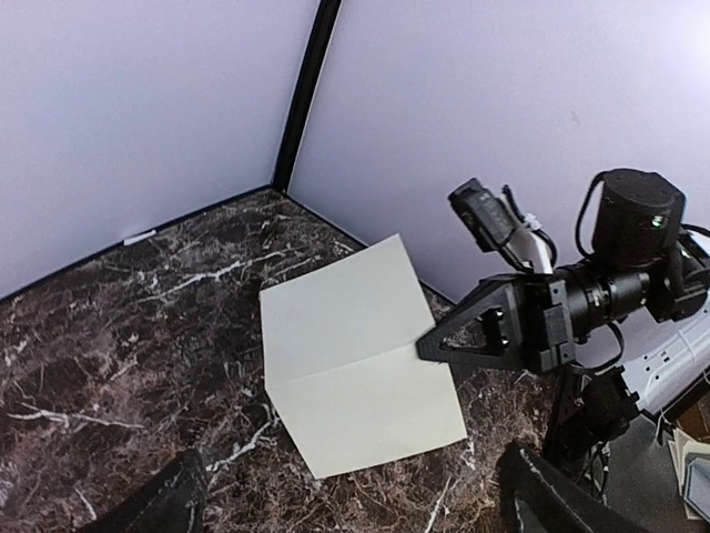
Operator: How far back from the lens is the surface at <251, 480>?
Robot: Approx. 0.347 m.
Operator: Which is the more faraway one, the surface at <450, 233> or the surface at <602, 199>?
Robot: The surface at <450, 233>.
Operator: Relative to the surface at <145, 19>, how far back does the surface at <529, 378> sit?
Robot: Approx. 0.202 m.
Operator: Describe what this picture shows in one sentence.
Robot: A robot arm with a gripper reaches over the edge of a creased, pale sheet lying on a dark, marble-patterned tabletop, with plain pale panels behind it.
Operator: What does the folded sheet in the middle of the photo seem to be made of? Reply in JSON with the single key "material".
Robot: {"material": "paper"}
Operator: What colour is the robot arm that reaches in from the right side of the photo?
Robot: Black
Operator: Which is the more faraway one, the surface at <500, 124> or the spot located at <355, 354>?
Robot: The surface at <500, 124>.
